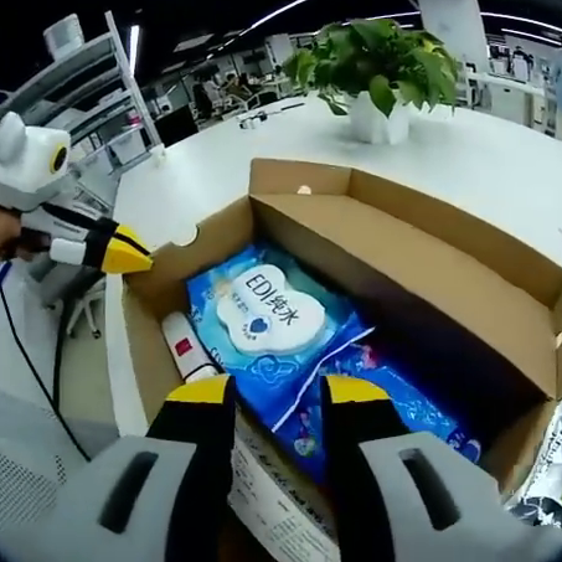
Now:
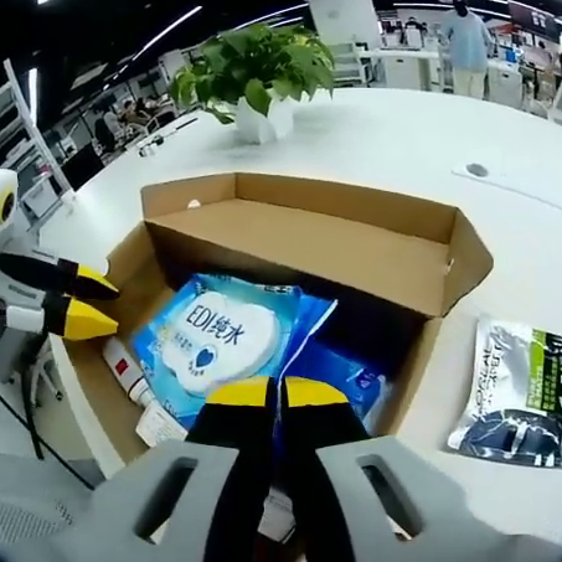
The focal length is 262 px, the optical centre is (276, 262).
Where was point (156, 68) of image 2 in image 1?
[263, 48]
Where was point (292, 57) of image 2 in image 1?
[418, 62]
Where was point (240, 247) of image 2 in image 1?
[366, 259]
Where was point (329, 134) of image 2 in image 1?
[444, 152]
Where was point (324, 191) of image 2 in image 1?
[446, 215]
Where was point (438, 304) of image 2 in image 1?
[553, 384]
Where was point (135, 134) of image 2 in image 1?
[234, 107]
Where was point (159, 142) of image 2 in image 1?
[262, 118]
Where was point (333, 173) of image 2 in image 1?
[447, 195]
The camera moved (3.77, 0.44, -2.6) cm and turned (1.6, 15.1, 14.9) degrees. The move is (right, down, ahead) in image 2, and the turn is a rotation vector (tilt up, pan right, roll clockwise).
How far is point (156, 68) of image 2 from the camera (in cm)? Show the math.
In image 1: (263, 48)
Lens distortion: too large to triangulate
Depth by eye: about 440.2 cm
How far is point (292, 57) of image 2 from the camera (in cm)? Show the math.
In image 1: (418, 62)
Lens distortion: too large to triangulate
Depth by eye: about 38.3 cm
